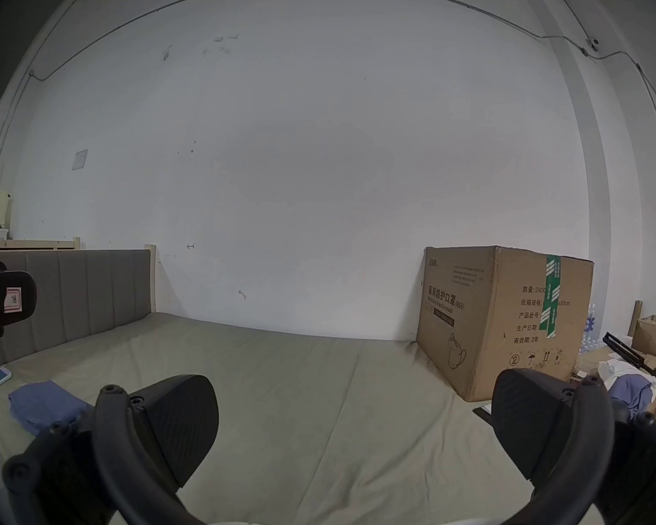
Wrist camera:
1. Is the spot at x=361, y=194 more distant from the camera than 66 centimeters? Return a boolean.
true
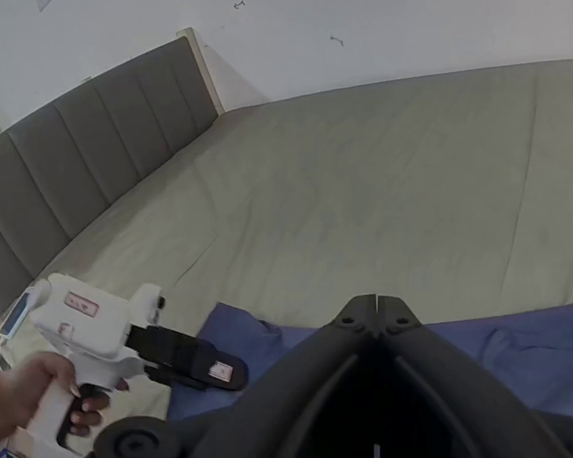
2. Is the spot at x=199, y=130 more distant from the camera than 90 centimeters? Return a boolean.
true
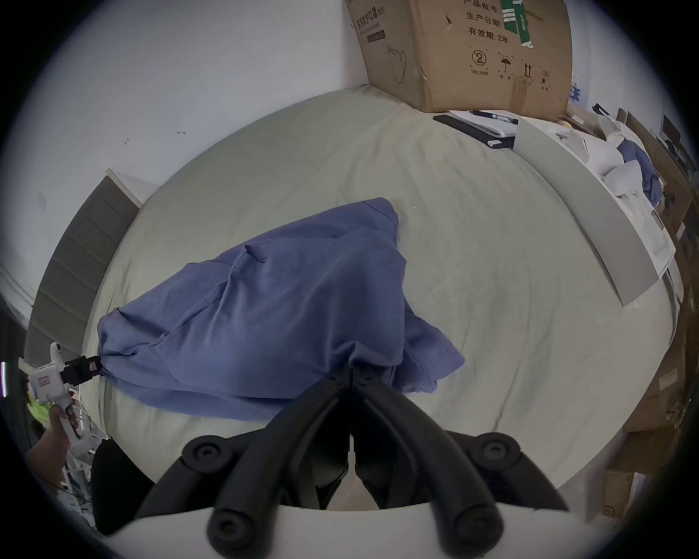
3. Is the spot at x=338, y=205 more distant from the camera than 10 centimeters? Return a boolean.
true
